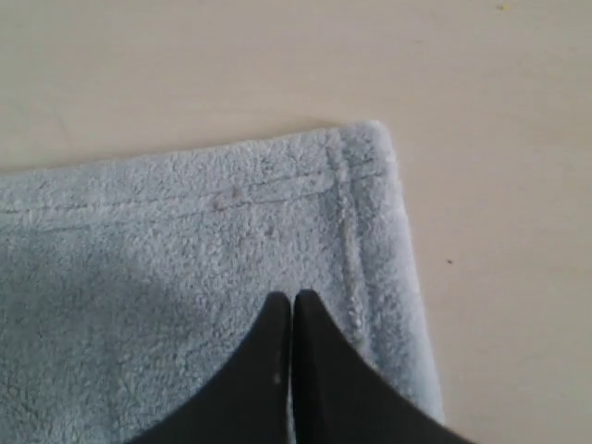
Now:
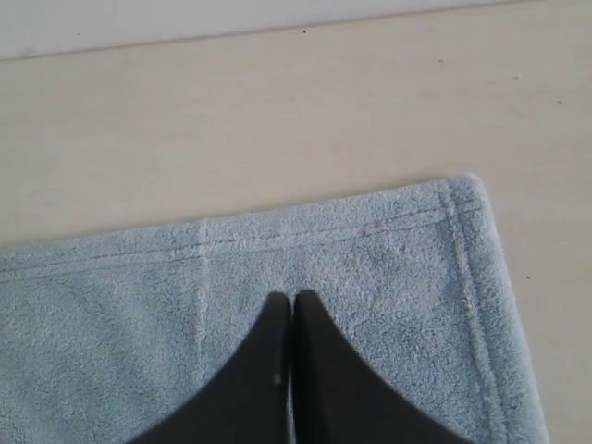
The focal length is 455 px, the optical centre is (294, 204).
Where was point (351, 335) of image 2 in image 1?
[181, 368]
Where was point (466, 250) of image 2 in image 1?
[359, 235]
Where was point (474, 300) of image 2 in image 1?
[365, 312]
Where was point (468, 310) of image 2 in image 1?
[356, 328]
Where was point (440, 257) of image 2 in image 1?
[322, 245]
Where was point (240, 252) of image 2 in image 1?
[23, 231]
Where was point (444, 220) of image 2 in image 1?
[331, 189]
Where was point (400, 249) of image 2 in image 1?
[265, 232]
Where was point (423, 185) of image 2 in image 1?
[305, 135]
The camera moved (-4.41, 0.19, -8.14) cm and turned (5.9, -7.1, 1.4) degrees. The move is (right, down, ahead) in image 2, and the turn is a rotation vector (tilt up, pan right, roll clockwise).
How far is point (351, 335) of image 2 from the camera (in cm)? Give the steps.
Match in image 1: (181, 368)
Lens distortion: small
Without the rotation = (181, 368) rotated by (-5.9, 7.1, -1.4) degrees = (240, 421)
Parallax in x = 240 − 351 = -111 px
Pixels from centre = 240 − 294 = -54 px
Depth = (focal length × move right − pixels from centre × move ahead) / parallax = (455 × (-4.41) − (-54) × (-8.14)) / (-111) = (-2006.55 − 439.56) / (-111) = -2446.11 / (-111) = 22.0 cm
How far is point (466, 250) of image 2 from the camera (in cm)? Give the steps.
Match in image 1: (359, 235)
Lens distortion: small
Without the rotation = (359, 235) rotated by (-5.9, 7.1, -1.4) degrees = (420, 282)
Parallax in x = 420 − 466 = -46 px
Pixels from centre = 420 − 294 = 126 px
Depth = (focal length × move right − pixels from centre × move ahead) / parallax = (455 × (-4.41) − 126 × (-8.14)) / (-46) = (-2006.55 − (-1025.64)) / (-46) = -980.91 / (-46) = 21.3 cm
